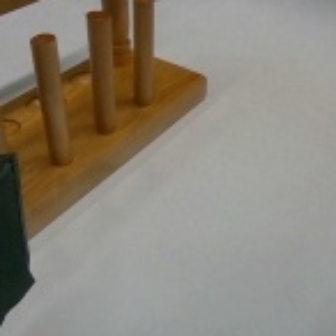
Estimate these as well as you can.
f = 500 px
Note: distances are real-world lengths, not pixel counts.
Measured point to point, point <185, 77> and point <210, 40> are 3.4 inches apart.
Point <185, 77> lies at roughly 11.2 inches from the camera.
Relative to the camera, point <113, 311> sits at a depth of 7.3 inches.
Point <334, 159> has a depth from the camera of 9.9 inches.
Of the two, point <210, 40> and point <58, 272>, the farther is point <210, 40>.
Looking through the camera, point <316, 226> is about 8.5 inches away.
The camera depth at point <260, 21> is 15.1 inches.
Point <334, 159> and point <58, 272> sit about 5.7 inches from each other.
